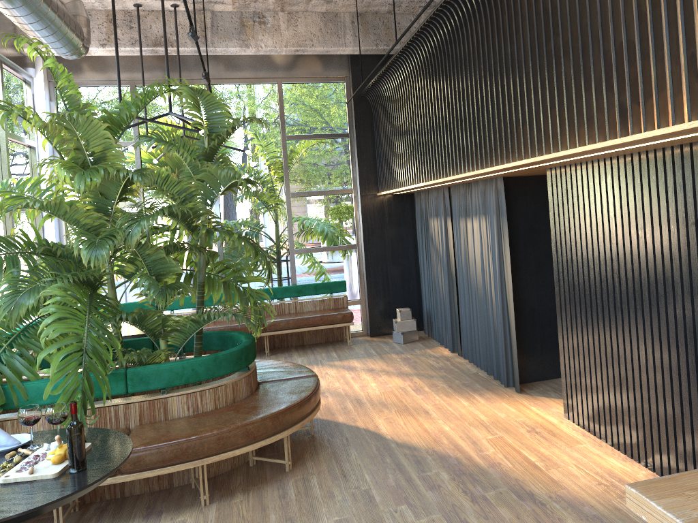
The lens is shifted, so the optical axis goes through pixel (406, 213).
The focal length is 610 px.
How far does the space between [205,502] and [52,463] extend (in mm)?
1466

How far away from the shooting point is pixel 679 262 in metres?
3.46

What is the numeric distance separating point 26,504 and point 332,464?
2.30 metres

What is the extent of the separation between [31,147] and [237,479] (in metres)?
5.53

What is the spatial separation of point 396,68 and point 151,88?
2.87m

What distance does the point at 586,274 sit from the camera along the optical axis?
14.5 feet

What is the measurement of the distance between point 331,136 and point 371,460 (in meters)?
5.33

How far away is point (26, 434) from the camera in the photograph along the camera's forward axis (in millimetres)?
3093

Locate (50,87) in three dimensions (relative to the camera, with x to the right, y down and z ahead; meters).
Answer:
(-4.61, -1.63, 7.83)

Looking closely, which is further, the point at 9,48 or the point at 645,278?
the point at 9,48

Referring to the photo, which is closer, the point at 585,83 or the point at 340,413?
the point at 585,83

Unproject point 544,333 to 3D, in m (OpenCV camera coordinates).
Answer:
(1.37, 1.19, 5.97)

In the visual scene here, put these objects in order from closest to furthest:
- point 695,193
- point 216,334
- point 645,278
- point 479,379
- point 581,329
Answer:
point 695,193 < point 645,278 < point 581,329 < point 216,334 < point 479,379

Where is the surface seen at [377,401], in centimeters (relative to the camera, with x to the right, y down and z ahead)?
(-27, 177, 569)

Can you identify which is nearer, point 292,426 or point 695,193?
point 695,193

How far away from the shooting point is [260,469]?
4322 mm

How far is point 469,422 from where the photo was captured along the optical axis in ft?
16.3

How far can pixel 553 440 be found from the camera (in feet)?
14.6

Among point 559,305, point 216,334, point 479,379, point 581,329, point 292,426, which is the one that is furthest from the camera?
point 479,379

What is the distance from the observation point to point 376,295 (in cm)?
870

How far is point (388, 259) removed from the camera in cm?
875

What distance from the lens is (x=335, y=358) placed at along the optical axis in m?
7.54

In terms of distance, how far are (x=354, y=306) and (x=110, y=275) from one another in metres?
4.52
